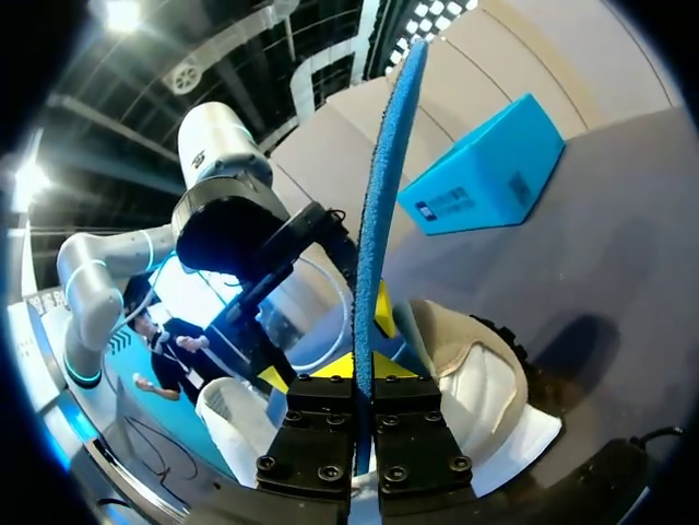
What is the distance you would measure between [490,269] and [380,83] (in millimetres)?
2254

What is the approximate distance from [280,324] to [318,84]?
5.82 metres

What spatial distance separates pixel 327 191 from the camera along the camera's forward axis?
174.8 centimetres

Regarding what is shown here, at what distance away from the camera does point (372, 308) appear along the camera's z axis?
0.08 meters

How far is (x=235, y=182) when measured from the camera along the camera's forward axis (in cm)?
13.0

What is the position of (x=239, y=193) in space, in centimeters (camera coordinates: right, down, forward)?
(-8.0, -4.8, 12.5)

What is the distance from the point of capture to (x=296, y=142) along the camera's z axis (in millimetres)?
1648

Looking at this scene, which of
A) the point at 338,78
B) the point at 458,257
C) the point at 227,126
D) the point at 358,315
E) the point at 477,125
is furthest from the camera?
the point at 338,78

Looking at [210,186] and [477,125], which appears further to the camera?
[477,125]

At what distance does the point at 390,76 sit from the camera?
1.69 metres

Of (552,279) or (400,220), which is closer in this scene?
(552,279)

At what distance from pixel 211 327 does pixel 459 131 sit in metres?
2.75

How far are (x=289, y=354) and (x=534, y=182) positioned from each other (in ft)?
2.90

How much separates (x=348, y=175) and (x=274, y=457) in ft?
6.02

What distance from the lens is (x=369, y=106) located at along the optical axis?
1.61 meters

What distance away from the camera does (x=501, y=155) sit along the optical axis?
0.885 ft

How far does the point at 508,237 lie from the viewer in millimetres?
294

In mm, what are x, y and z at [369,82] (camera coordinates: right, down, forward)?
(41, -1738, 1631)

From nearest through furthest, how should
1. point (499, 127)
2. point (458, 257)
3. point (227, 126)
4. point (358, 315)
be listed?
point (358, 315) < point (227, 126) < point (499, 127) < point (458, 257)

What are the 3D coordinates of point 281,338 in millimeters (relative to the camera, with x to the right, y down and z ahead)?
(-801, 662, 2022)

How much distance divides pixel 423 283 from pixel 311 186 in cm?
159.2

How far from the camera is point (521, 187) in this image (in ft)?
0.92

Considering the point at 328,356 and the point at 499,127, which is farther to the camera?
the point at 328,356
